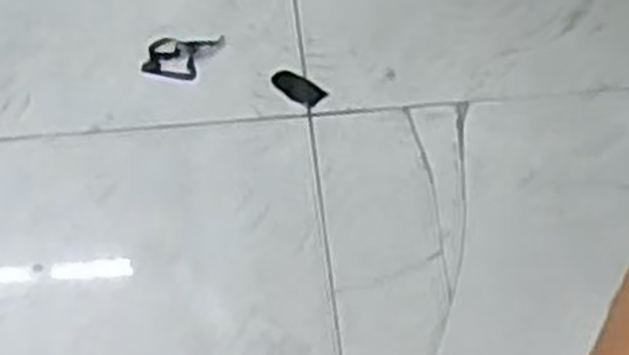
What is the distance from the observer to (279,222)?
76.6 cm

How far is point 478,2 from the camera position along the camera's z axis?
89.4 cm

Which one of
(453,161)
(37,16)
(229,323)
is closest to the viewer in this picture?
(229,323)

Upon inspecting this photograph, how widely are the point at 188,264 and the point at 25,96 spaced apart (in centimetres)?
22.6

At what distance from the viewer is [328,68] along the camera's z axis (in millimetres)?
865

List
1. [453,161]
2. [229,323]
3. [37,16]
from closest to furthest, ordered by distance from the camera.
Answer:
[229,323], [453,161], [37,16]

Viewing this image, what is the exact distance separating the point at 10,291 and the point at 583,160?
456 mm

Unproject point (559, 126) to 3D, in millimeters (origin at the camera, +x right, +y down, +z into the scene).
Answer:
(197, -41, 819)

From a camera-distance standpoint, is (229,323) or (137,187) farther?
(137,187)

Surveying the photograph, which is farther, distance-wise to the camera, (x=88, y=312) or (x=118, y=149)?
(x=118, y=149)

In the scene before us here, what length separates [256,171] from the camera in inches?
31.44

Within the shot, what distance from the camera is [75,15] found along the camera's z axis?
912 millimetres

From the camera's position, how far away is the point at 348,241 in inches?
29.60

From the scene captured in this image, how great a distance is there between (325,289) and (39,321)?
0.209m

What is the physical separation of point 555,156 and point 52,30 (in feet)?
1.496

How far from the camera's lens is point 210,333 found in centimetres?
70.6

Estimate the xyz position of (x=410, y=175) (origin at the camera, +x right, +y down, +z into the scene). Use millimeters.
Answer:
(75, -2, 788)

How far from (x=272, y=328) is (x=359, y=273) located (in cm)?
7.8

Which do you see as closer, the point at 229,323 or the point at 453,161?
the point at 229,323

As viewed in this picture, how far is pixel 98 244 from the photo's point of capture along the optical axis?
76.3 centimetres

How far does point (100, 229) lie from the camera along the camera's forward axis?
77.1cm

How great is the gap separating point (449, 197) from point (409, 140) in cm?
6.1

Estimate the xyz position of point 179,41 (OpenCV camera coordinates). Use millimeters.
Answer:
(-121, -121, 883)
